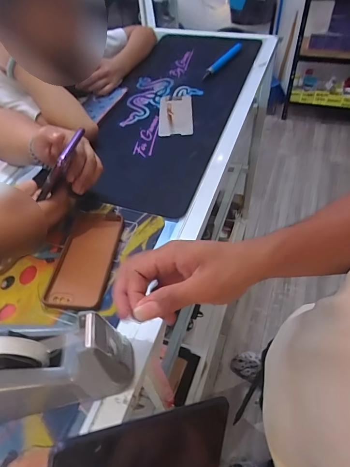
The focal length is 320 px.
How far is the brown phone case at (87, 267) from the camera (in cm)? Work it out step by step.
Edges: (101, 213), (68, 309)
Real size across the line of sight ≈ 14.5 cm
Size in pixels = √((101 - 68)² + (309 - 213)²) = 102 px
Depth = focal length × real size / size in pixels = 320 × 14.5 / 102 = 45.5 cm
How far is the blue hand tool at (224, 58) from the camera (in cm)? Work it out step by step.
Edges: (202, 78), (241, 44)
Real size across the line of sight ≈ 13.7 cm
Size in pixels = √((241 - 202)² + (78 - 44)²) = 52 px
Depth = focal length × real size / size in pixels = 320 × 13.7 / 52 = 84.3 cm
